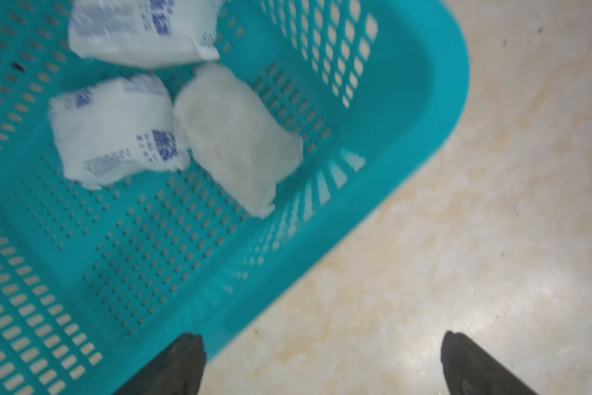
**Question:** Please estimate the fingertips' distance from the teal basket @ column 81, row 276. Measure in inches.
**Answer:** 9.8

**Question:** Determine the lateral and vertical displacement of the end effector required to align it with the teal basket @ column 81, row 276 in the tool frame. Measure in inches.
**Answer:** left by 8.2; down by 3.0

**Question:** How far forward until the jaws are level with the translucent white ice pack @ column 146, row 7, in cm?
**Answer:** 12.7

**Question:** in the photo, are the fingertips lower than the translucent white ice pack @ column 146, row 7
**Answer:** yes

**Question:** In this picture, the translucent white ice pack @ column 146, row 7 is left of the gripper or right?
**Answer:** left

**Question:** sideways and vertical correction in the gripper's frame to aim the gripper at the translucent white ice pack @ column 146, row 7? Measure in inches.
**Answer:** left by 4.0; up by 4.5

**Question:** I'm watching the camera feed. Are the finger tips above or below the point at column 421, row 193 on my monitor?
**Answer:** below

